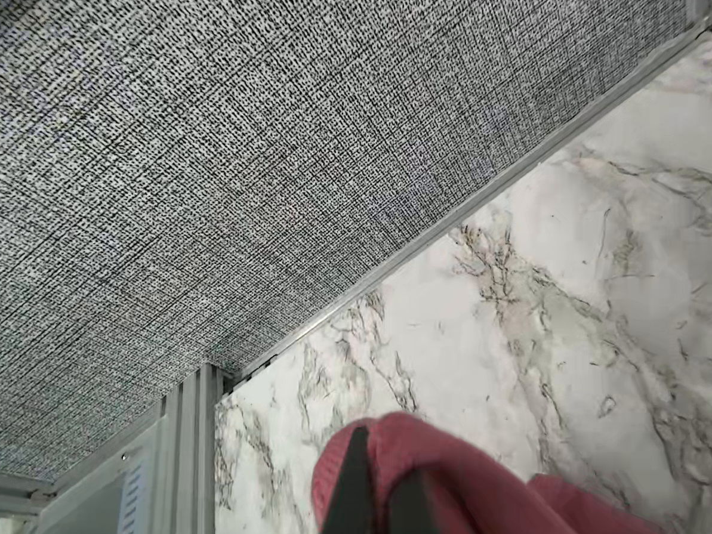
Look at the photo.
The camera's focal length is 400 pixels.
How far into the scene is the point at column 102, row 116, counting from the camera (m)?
approx. 0.34 meters
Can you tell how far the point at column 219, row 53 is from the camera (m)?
approx. 0.32 meters
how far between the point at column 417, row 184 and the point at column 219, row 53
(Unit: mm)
approx. 237 millimeters
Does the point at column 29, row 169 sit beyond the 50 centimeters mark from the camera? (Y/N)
N
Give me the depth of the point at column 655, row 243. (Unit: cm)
approx. 30 centimeters
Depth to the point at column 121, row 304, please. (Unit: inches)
approx. 18 inches
